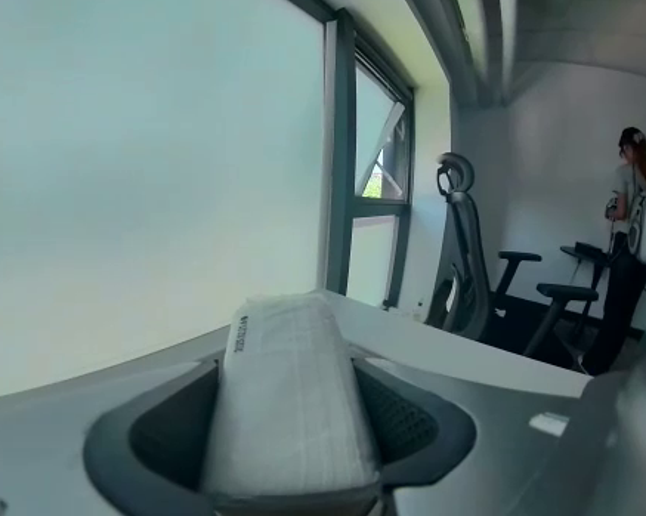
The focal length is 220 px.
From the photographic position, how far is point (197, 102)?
1.466 feet

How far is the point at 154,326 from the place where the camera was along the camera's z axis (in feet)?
1.536

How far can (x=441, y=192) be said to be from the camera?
929mm

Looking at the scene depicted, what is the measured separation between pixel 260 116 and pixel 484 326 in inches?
42.15

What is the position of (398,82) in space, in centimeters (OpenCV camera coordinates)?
(50.5, -108.6, 117.2)

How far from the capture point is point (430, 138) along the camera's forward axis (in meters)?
1.401

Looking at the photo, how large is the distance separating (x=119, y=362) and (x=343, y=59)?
4.260ft

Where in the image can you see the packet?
(290, 391)

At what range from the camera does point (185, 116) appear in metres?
0.432

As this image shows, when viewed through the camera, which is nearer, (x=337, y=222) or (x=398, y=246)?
(x=337, y=222)

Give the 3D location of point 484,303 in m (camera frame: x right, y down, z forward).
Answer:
(0.612, 0.171, 0.767)

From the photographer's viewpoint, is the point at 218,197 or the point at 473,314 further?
the point at 473,314

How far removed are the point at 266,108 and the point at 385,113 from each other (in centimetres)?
117.0

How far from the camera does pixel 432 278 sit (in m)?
1.633

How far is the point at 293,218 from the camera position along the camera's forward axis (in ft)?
2.680

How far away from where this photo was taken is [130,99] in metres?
0.319

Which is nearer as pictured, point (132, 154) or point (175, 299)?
point (132, 154)

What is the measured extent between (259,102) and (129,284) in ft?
2.113
